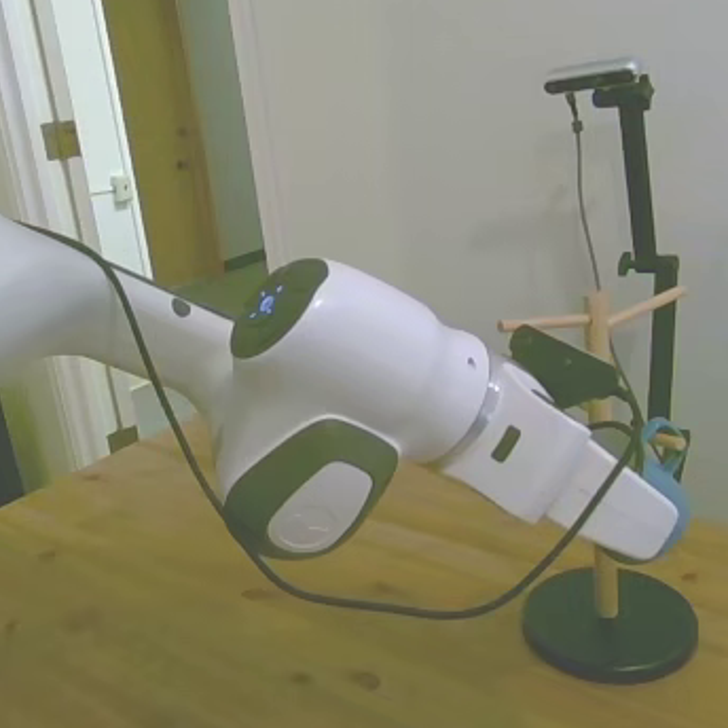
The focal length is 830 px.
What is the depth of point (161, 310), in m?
0.536
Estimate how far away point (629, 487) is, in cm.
45.6
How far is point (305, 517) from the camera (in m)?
0.457
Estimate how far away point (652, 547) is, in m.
0.469
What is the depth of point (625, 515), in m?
0.459
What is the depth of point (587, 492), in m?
0.455
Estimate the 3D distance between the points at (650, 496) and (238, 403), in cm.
23.6
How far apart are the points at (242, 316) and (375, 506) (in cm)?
13.1
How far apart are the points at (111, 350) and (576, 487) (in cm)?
28.8
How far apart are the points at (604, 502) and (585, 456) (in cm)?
2.7
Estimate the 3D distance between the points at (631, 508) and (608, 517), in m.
0.014
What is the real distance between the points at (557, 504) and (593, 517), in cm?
2.0
